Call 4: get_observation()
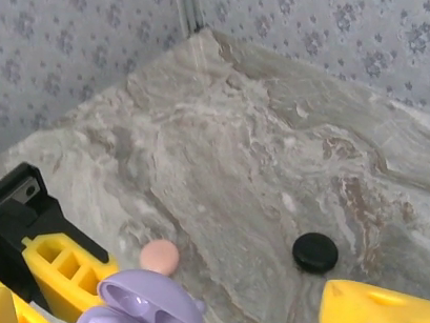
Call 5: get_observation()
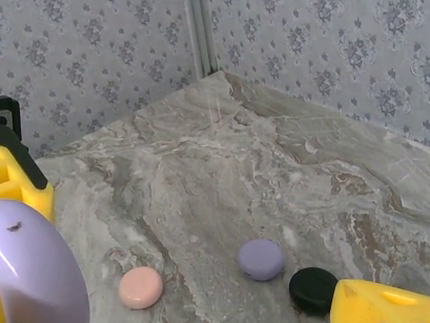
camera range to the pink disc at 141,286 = 44.2 centimeters.
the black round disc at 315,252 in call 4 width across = 4.8 centimeters.
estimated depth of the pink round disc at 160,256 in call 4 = 49.6 centimeters.
